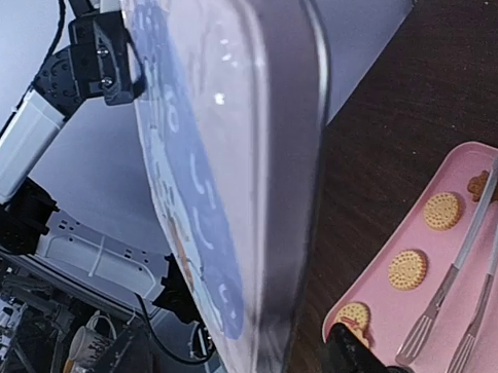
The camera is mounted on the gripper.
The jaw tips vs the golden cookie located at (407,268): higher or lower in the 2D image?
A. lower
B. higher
A
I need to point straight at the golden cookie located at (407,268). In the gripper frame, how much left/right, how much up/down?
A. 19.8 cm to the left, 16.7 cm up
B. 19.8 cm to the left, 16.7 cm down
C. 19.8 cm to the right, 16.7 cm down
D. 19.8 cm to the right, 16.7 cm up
C
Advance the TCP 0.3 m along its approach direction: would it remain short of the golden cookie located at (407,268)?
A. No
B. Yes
A
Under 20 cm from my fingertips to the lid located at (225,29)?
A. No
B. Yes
B
